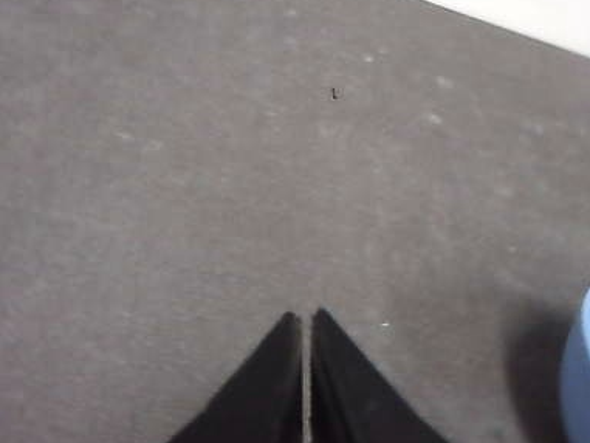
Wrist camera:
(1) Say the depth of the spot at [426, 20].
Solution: 65.4 centimeters
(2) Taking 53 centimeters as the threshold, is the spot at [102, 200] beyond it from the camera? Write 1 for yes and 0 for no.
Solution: 0
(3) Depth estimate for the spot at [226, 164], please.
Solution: 36.5 centimeters
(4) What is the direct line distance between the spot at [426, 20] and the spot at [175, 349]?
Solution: 48.6 centimeters
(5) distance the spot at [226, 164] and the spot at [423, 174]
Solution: 12.9 centimeters
